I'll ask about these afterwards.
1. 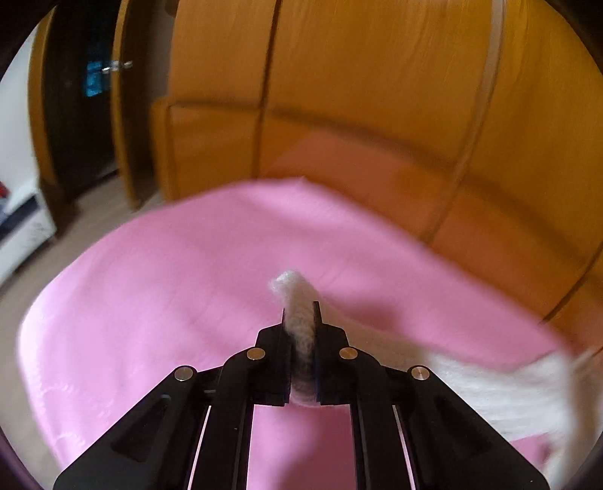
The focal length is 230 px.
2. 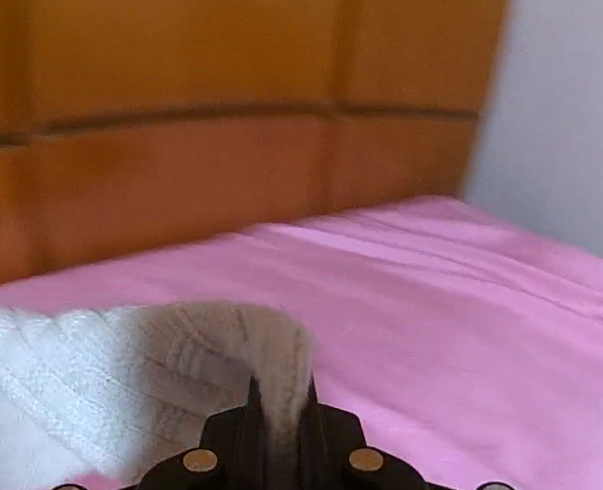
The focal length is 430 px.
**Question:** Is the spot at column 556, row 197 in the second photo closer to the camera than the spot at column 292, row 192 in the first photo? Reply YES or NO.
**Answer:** NO

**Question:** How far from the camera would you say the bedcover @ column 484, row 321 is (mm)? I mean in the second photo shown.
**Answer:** 417 mm

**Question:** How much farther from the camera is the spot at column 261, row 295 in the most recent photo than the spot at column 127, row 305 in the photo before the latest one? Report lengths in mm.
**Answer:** 273 mm

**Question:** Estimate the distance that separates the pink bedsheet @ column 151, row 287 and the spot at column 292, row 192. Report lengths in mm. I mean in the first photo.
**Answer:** 291 mm

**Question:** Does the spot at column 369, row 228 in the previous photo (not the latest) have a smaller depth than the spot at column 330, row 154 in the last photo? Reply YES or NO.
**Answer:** YES

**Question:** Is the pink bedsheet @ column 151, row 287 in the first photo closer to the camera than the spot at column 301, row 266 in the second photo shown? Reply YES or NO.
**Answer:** YES

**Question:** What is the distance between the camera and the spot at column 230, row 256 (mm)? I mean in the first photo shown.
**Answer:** 281 mm

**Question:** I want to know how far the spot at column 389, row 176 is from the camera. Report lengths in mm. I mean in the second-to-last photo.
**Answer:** 397 mm

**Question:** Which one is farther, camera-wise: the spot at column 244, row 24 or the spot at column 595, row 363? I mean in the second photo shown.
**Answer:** the spot at column 244, row 24

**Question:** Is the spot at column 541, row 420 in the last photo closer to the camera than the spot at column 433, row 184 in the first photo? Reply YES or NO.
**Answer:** YES

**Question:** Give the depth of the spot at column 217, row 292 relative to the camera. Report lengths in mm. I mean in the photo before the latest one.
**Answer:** 240 mm

